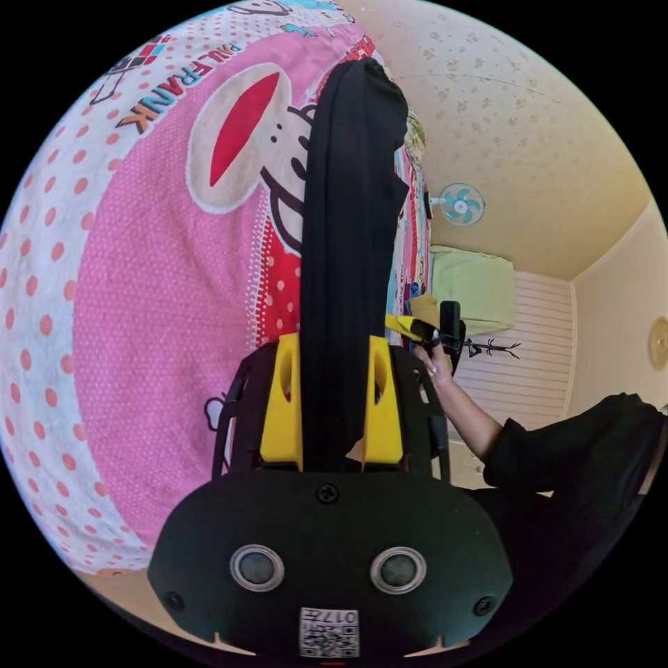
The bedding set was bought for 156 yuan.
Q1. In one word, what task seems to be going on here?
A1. Folding

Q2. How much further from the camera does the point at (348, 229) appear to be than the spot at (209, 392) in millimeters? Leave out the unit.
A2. 109

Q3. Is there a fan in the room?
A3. Yes, a fan with blue blades can be seen in the background.

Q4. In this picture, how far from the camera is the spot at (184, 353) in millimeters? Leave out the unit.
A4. 94

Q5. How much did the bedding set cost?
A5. 156 yuan

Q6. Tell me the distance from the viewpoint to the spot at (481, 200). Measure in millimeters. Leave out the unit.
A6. 1007

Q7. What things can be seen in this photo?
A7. There is a black and yellow gripper, a long piece of black fabric, colorful cartoon bedding, a fan, a light green cloth and a person's arm.

